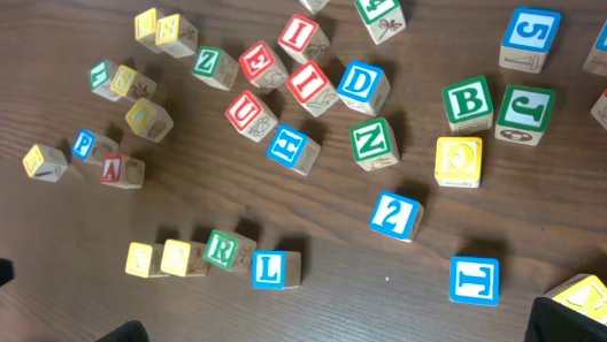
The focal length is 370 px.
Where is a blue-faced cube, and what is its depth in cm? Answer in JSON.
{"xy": [474, 271], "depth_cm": 24.5}
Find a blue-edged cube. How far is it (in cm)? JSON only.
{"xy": [397, 212], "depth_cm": 27.0}
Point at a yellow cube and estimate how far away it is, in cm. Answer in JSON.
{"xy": [459, 156], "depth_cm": 26.0}
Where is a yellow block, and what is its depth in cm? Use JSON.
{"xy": [589, 298], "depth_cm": 22.0}
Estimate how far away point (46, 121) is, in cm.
49.3
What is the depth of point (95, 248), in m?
0.42
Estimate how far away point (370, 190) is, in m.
0.31
